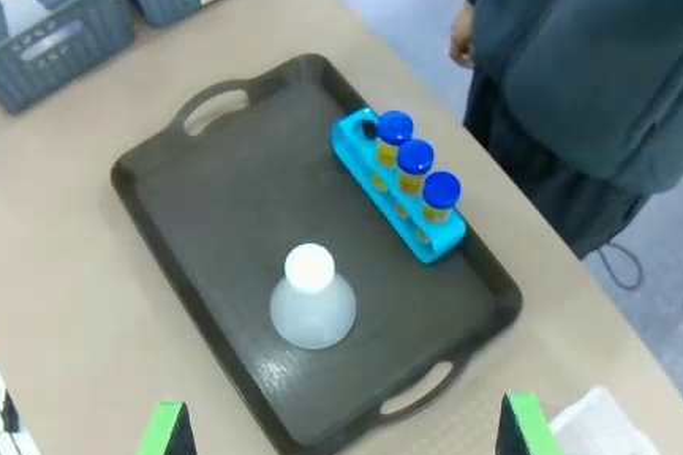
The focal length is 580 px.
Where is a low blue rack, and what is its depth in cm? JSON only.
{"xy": [429, 240], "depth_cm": 55.0}
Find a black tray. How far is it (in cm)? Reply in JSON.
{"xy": [222, 198], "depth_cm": 61.4}
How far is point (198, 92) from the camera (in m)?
0.668
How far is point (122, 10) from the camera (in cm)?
62.8
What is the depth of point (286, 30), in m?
0.704
